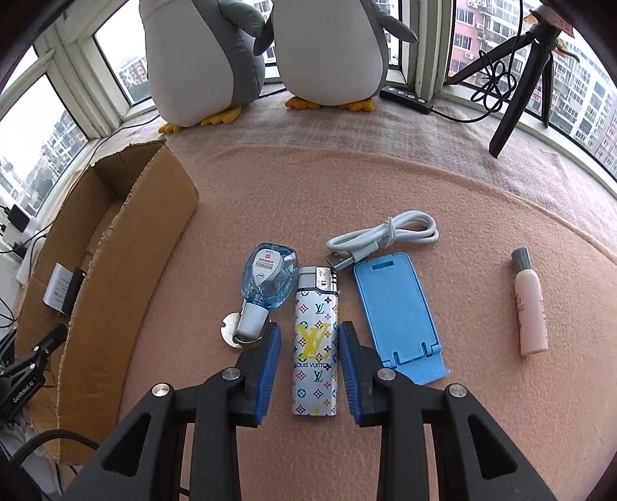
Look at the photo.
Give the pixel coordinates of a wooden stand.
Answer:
This image doesn't seem to have a wooden stand in it.
Give the pixel coordinates of a white patterned lighter.
Answer:
(316,347)
Depth to pixel (368,159), please.
Answer:
The distance between the lens and pixel (368,159) is 179mm.
Distance of the blue phone stand from the lens?
Answer:
The z-distance from the camera to the blue phone stand is 122mm.
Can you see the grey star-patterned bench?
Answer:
no
Pixel (511,285) — depth?
Answer:
Relative to the camera, pixel (511,285) sits at a depth of 120mm.
